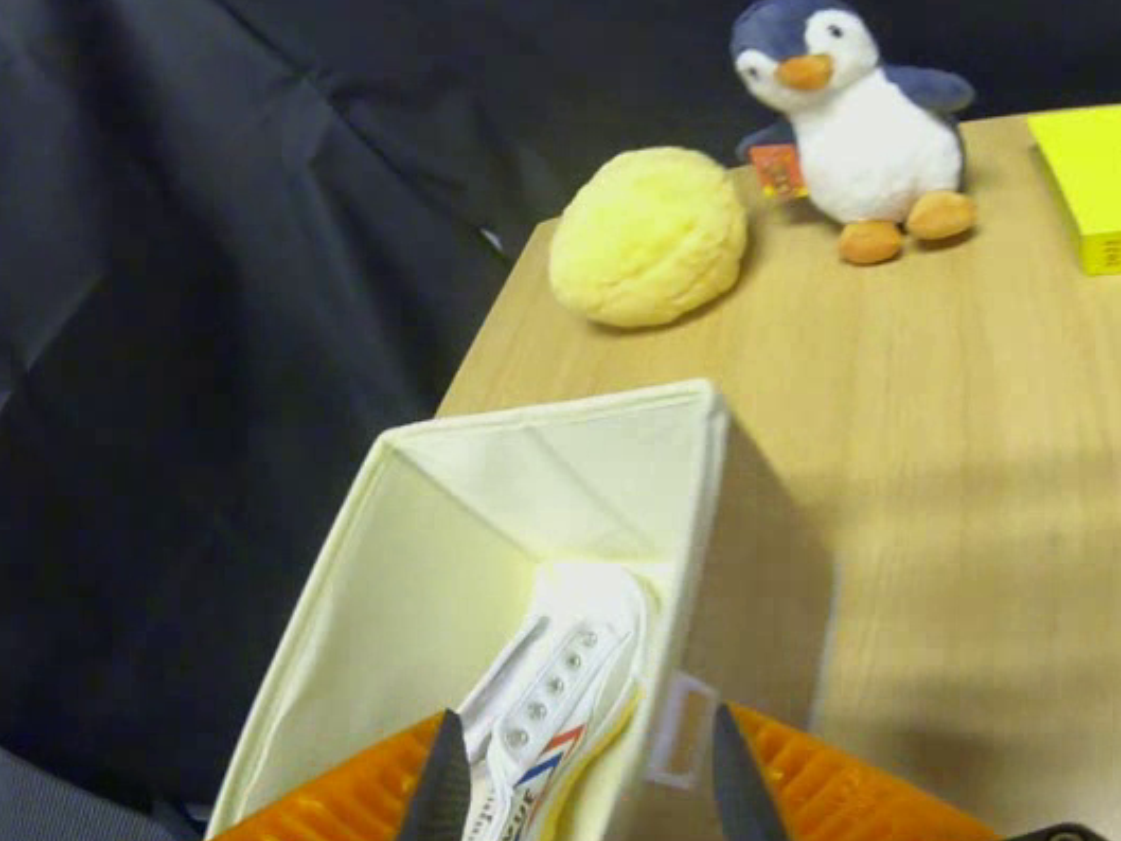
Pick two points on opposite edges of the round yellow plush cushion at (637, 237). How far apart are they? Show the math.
Actual size ≈ 14.4 cm
Edges: (554, 237), (746, 237)
Size in the image = 746 − 554 = 192 px
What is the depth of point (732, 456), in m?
0.226
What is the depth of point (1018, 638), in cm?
26.0
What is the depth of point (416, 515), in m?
0.338
